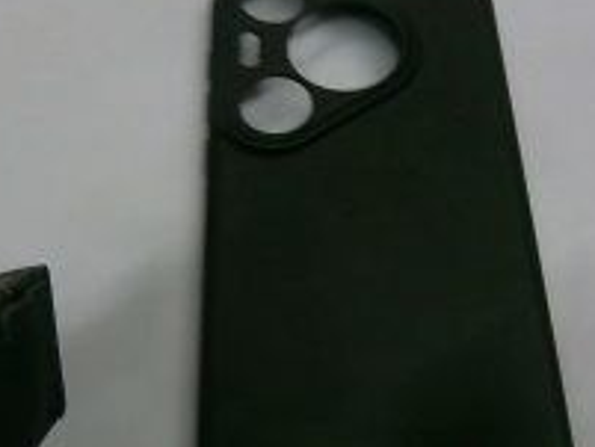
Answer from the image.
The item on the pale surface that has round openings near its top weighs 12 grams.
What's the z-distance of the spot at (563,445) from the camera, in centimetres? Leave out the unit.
12.5
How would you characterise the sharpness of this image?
Soft and slightly blurry.
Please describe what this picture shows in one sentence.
A black phone case with camera cutouts lies on a pale surface, with a dark, angular object partly visible at the lower left edge.
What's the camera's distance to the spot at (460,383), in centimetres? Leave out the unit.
13.1
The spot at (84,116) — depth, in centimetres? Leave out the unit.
17.4
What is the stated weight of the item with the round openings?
The item with the round openings weighs 12 grams.
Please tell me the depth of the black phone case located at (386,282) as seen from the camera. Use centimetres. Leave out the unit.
14.0
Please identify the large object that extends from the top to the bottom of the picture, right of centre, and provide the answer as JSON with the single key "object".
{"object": "phone case"}
